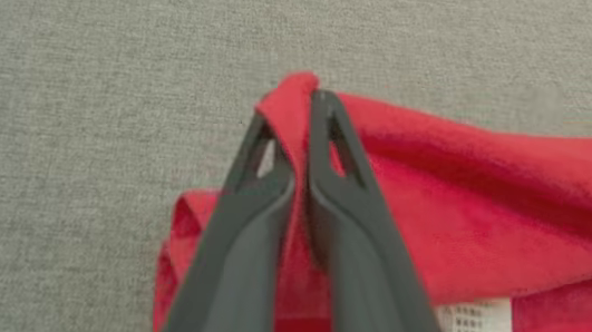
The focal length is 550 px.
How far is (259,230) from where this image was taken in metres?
0.077

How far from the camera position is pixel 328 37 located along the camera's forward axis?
0.226 metres

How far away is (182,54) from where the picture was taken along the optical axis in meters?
0.204

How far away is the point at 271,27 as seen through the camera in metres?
0.222

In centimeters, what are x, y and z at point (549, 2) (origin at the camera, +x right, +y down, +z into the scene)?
(13.4, -8.6, 28.0)

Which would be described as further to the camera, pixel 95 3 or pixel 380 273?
pixel 95 3

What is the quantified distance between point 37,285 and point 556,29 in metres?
0.251

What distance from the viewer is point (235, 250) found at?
73 millimetres

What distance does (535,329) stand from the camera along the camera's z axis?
0.176m

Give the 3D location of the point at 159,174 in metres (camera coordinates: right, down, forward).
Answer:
(-0.043, 0.002, 0.174)

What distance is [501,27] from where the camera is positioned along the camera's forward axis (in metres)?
0.256

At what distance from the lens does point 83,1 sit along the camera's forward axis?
20.9 centimetres

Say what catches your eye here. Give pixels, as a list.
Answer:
- pinched fabric [296, 115]

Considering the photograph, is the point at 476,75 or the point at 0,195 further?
the point at 476,75

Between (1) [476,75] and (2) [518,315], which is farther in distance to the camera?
(1) [476,75]

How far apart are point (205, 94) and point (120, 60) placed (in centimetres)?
3.5

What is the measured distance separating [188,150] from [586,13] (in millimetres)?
227

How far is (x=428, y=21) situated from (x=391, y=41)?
28 millimetres
